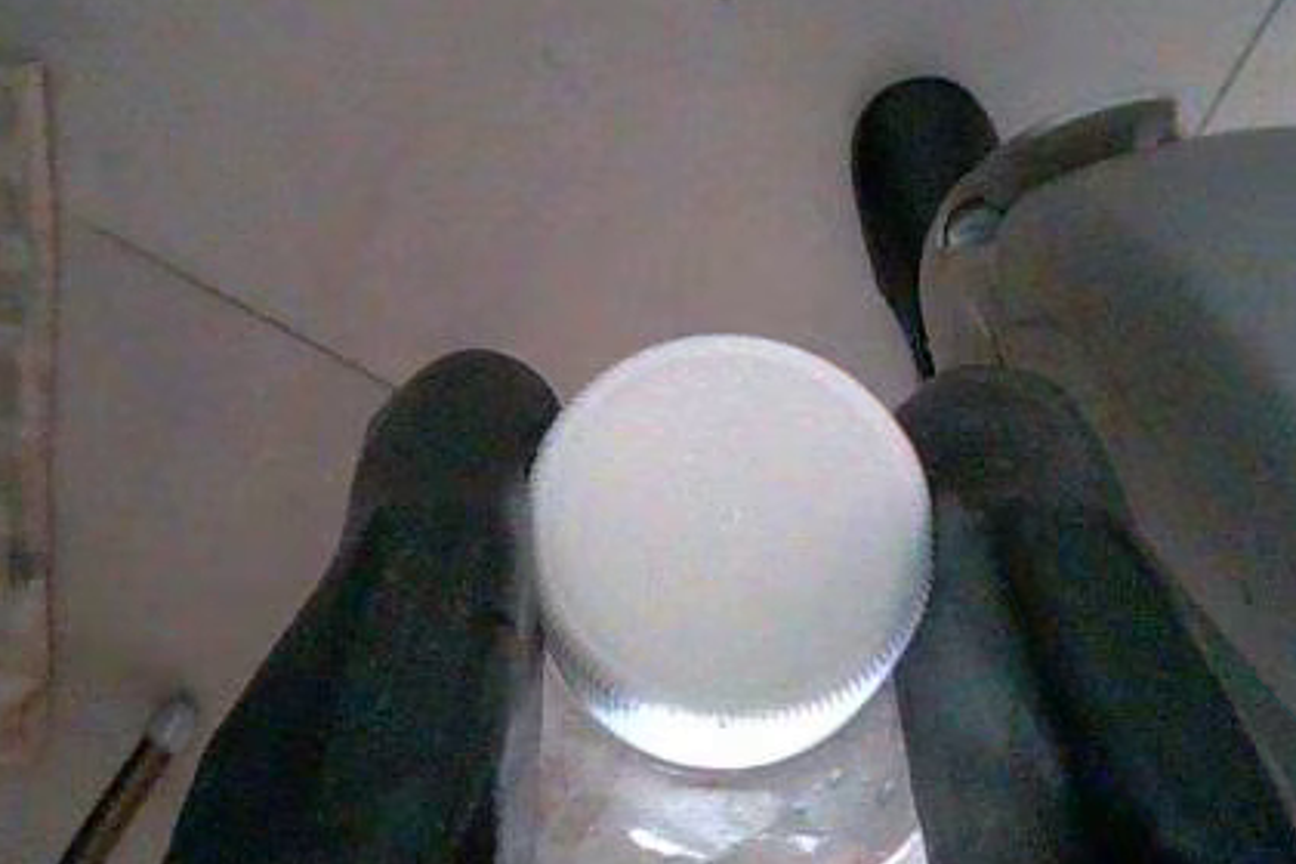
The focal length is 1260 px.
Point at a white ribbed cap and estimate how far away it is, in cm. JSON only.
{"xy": [726, 492], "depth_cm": 8.6}
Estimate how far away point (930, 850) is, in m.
0.087
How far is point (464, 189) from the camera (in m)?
0.642
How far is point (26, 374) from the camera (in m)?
0.711
